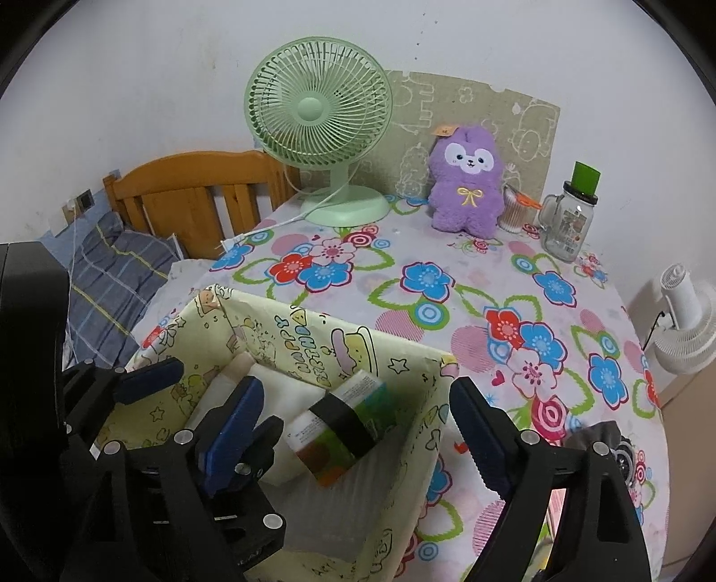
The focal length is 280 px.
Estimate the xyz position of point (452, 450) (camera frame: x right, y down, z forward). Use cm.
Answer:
(8.1, 12.1, 20.0)

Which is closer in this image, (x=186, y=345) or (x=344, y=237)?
(x=186, y=345)

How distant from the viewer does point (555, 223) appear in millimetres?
388

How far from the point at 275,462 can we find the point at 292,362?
3.17 inches

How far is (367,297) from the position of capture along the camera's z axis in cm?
33.7

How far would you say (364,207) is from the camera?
0.473 m

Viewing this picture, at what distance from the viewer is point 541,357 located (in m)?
0.261

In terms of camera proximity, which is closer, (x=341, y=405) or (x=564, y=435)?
(x=341, y=405)

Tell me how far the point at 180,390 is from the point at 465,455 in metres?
0.240

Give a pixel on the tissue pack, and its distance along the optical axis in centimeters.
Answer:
(345,425), 15.4 centimeters

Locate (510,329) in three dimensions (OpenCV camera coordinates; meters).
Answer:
(0.185, 0.027, 0.293)

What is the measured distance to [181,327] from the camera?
7.06 inches

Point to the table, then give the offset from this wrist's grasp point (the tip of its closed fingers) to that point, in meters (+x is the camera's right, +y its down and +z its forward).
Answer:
[560,340], offset (0.257, 0.007, 0.147)

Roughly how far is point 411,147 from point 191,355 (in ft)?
1.780

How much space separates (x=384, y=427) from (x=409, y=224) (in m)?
0.381

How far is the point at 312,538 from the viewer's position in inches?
5.63

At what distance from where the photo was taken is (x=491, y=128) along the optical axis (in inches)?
16.29

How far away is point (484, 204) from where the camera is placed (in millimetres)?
410

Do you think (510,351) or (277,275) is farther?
(277,275)
